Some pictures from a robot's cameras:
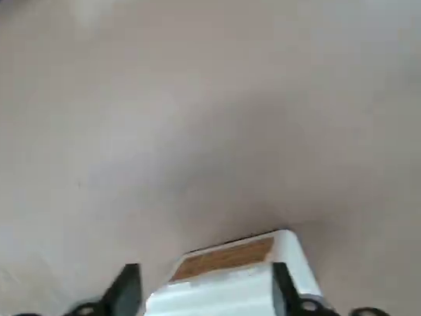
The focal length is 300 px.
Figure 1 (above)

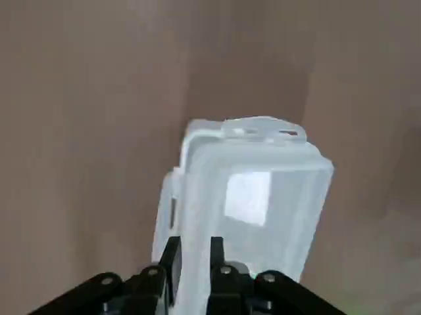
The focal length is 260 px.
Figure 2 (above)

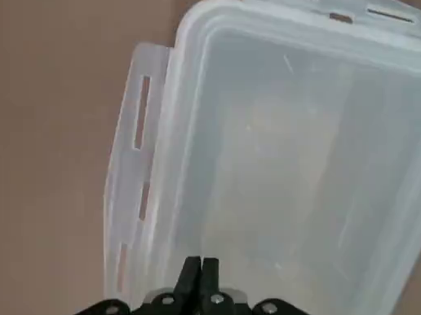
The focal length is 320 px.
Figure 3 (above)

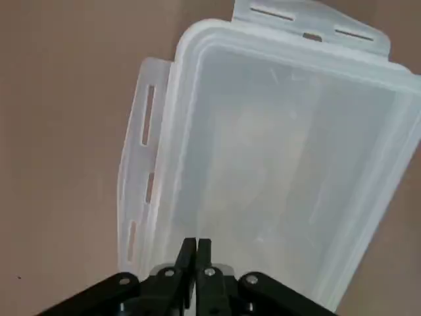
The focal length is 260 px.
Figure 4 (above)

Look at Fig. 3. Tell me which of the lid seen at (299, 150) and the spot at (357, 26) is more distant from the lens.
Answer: Comparing the lid seen at (299, 150) with the spot at (357, 26), the object at greater depth is the lid seen at (299, 150).
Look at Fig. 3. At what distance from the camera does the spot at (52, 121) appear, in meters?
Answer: Measured from the camera, the spot at (52, 121) is 0.271 meters away.
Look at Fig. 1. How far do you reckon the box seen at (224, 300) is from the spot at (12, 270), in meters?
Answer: The segment joining the box seen at (224, 300) and the spot at (12, 270) has a length of 0.549 meters.
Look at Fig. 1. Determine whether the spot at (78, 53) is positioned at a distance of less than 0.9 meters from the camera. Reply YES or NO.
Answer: YES
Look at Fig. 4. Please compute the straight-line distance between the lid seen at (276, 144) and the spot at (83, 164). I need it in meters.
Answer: The direct distance between the lid seen at (276, 144) and the spot at (83, 164) works out to 0.214 meters.
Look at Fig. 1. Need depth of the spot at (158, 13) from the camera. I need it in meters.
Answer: The camera's distance to the spot at (158, 13) comes out to 0.400 meters.
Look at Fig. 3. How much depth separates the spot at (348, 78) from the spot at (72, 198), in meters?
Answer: Measured from the camera, the spot at (72, 198) sits behind the spot at (348, 78) by 0.047 meters.
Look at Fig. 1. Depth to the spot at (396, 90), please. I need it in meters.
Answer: The camera's distance to the spot at (396, 90) comes out to 0.343 meters.
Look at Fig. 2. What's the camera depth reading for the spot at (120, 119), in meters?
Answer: The camera sees the spot at (120, 119) at a depth of 0.342 meters.
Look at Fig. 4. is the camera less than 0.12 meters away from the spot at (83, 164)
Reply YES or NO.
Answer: NO
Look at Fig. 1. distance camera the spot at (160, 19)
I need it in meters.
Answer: The spot at (160, 19) has a depth from the camera of 0.402 meters.
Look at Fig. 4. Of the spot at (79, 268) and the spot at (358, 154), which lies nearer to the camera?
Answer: The spot at (79, 268) and the spot at (358, 154) differ in depth, and the closer of them is the spot at (358, 154).
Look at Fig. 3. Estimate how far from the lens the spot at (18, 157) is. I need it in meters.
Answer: The spot at (18, 157) has a depth from the camera of 0.280 meters.
